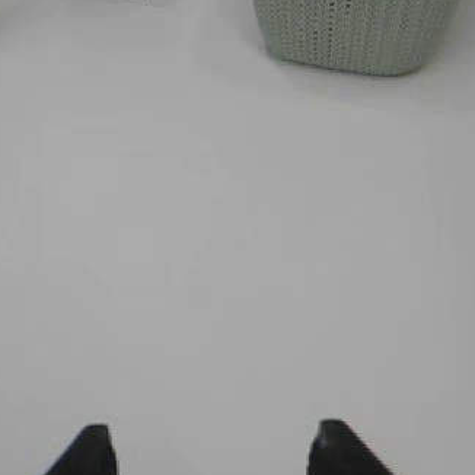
How far forward must the end effector still travel before its fingertips draw even with the pen holder at (378, 22)? Give it in cm.
40.3 cm
Is the pen holder at (378, 22) leftward or rightward of the gripper?
Right
In the wrist image, what vertical offset does the pen holder at (378, 22) have from the end effector's pointing axis? Give it in cm.
Up: 3.9 cm
